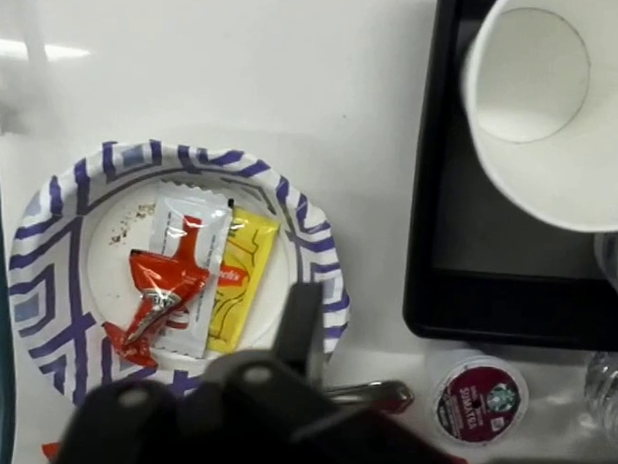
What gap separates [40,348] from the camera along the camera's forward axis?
0.324 meters

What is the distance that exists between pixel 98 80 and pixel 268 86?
0.077 metres

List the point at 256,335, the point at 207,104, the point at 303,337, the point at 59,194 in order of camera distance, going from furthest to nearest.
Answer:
the point at 256,335, the point at 207,104, the point at 59,194, the point at 303,337

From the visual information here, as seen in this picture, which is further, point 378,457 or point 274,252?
point 274,252

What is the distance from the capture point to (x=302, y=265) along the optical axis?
33.3 cm

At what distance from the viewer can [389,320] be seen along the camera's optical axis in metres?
0.362

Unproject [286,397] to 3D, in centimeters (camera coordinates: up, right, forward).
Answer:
(-2.6, -0.3, 11.0)

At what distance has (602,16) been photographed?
269 millimetres

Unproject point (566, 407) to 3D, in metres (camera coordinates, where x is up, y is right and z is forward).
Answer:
(-0.099, 0.145, 0.374)

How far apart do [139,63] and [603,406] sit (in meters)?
0.284

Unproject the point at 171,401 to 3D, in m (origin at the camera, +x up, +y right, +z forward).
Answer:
(-0.027, -0.022, 0.112)

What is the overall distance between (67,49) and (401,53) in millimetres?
151

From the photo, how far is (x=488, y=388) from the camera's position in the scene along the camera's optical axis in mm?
325

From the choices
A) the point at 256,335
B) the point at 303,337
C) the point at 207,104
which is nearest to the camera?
the point at 303,337

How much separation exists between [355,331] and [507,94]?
144 millimetres

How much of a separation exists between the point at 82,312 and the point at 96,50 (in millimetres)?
124

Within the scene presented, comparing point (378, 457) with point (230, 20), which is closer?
point (378, 457)

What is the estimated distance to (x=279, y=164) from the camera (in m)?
0.337

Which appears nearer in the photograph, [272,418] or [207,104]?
[272,418]

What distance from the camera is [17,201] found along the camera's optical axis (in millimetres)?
344

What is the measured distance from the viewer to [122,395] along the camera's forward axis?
109 millimetres

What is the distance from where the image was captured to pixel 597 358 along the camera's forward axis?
357 mm

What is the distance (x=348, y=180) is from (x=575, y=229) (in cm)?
14.3
